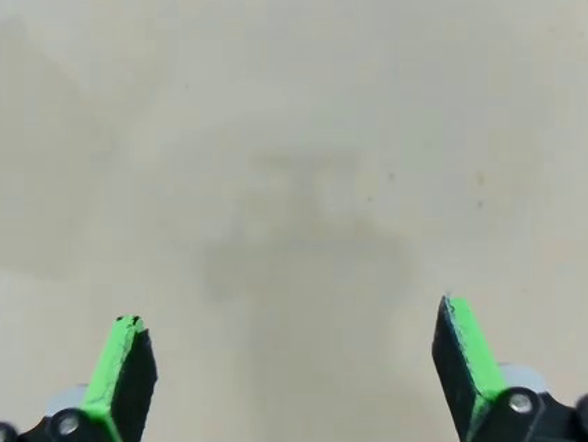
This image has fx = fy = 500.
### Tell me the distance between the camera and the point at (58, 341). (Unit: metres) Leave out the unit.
0.440

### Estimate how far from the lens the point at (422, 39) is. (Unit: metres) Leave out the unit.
0.427

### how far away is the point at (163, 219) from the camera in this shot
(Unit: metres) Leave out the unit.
0.436

